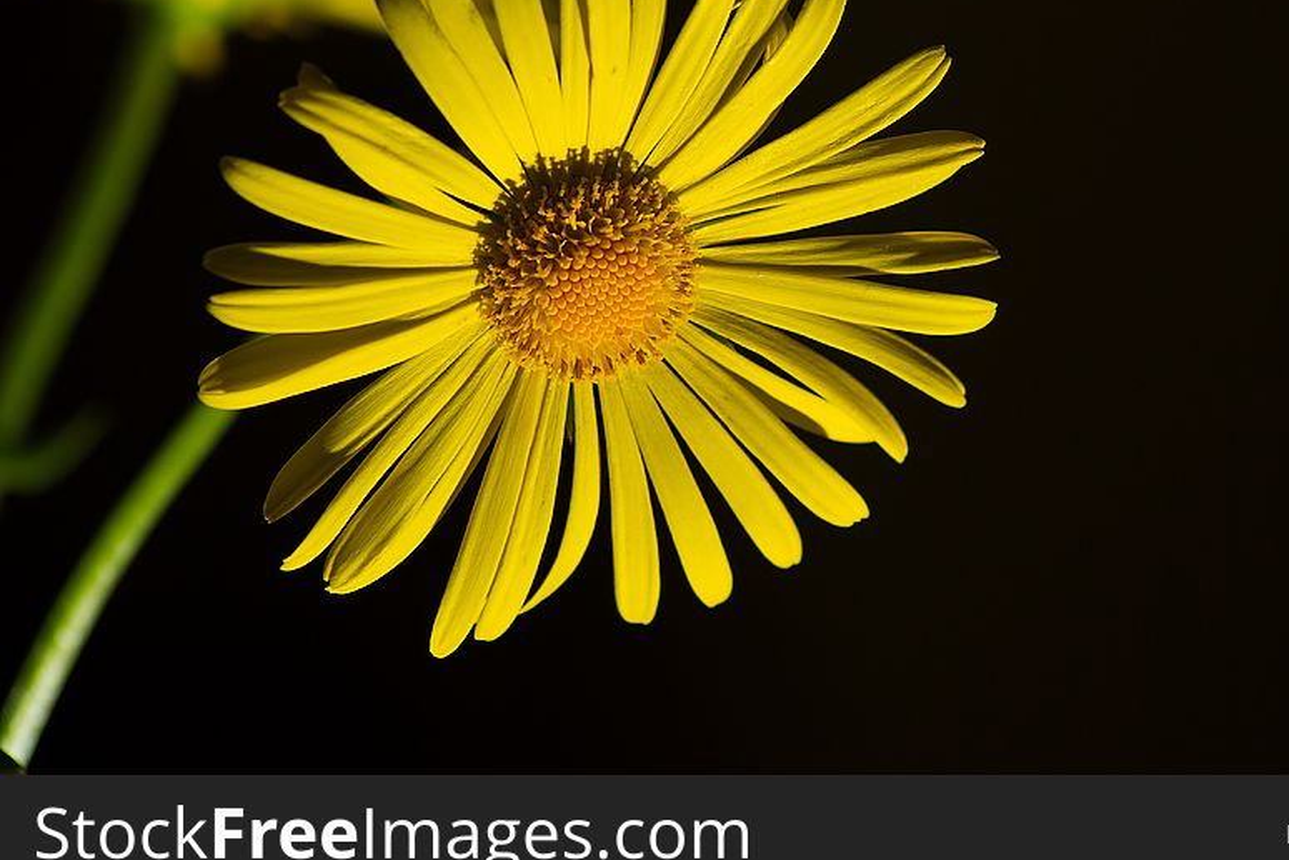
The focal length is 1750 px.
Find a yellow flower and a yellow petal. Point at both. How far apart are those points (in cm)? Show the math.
Yellow flower: pixel (593, 274), depth ≈ 12.2 cm
Yellow petal: pixel (861, 252), depth ≈ 11.9 cm
Offset in the image plane ≈ 1.9 cm
Depth offset = 12.2 − 11.9 = 0.3 cm
Total distance = √(offset in the image plane² + depth offset²) = √(1.9² + 0.3²) = 1.9 cm
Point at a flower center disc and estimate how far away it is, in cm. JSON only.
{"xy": [585, 265], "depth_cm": 12.2}
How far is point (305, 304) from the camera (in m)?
0.109
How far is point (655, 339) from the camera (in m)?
0.127
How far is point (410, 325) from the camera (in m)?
0.118
